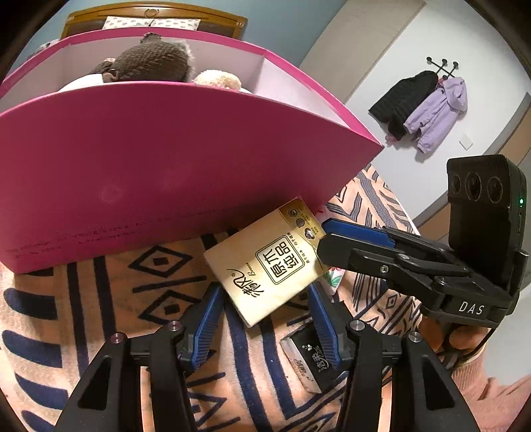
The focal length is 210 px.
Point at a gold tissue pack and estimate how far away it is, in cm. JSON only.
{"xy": [265, 263], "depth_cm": 11.6}
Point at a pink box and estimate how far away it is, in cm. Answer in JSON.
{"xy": [159, 166], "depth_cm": 7.1}
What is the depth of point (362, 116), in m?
1.371
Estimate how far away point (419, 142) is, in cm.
98.2
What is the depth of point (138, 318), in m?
0.095
